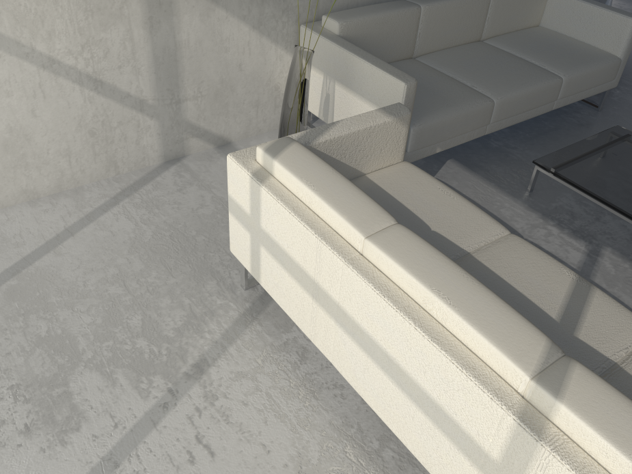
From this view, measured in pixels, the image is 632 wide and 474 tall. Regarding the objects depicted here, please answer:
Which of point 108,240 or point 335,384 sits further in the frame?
point 108,240

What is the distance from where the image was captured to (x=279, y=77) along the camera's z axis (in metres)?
3.21

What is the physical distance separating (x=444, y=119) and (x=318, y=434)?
5.34 feet

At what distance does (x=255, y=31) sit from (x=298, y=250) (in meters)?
1.55

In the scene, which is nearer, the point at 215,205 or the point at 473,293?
the point at 473,293

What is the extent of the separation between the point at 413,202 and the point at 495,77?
1337 mm

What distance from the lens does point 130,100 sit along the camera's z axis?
109 inches

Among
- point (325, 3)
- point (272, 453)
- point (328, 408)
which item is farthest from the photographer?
point (325, 3)

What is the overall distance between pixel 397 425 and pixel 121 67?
193 centimetres

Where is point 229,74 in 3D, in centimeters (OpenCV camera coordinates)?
(-43, -81, 302)

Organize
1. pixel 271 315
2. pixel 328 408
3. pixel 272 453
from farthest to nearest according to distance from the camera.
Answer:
pixel 271 315 > pixel 328 408 > pixel 272 453

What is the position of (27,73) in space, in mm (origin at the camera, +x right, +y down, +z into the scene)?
(-1169, -664, 2446)

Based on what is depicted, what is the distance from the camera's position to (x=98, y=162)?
9.37 feet

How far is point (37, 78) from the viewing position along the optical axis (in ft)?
8.14

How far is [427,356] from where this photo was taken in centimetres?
148

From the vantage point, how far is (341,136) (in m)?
2.22

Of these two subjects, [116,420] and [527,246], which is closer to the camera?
[116,420]

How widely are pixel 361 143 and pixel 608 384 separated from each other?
4.25ft

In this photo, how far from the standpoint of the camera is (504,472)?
4.55ft

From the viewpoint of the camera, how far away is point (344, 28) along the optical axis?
298 cm

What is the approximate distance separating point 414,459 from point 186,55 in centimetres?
202

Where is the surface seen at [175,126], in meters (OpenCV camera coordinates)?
(-0.70, -0.55, 3.00)

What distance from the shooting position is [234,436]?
1.89 m
